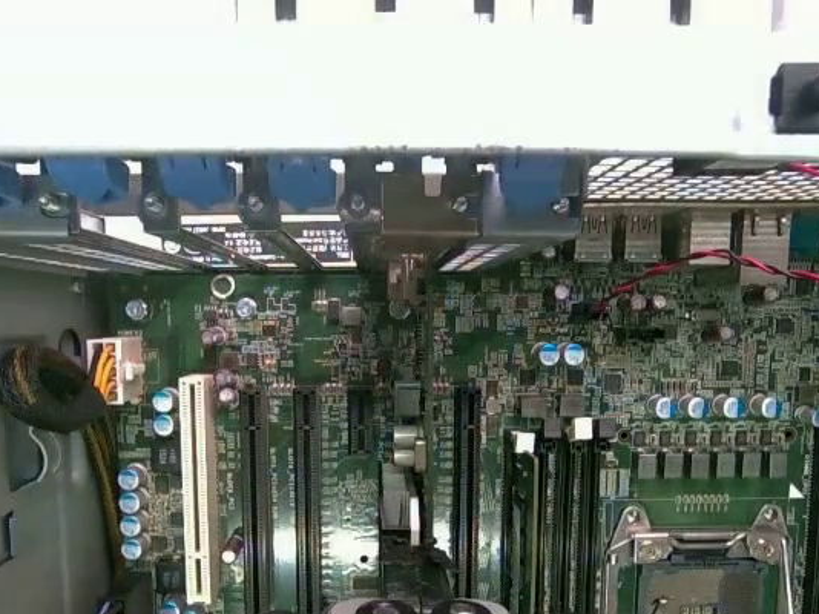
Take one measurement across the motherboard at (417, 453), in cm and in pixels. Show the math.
Physical size ~ 27.6 cm
Opposite edges: (119, 433), (818, 480)
Apparent size = sqrt((818 - 119)**2 + (480 - 433)**2) = 701 px
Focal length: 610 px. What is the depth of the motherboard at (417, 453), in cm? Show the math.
Distance from the camera = focal length * physical size / apparent size = 610 * 27.6 / 701 = 24.0 cm
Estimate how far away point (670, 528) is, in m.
0.239
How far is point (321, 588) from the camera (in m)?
0.239
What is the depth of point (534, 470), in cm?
22.1
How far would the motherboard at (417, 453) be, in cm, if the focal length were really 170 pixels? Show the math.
Distance from the camera = focal length * physical size / apparent size = 170 * 27.6 / 701 = 6.7 cm
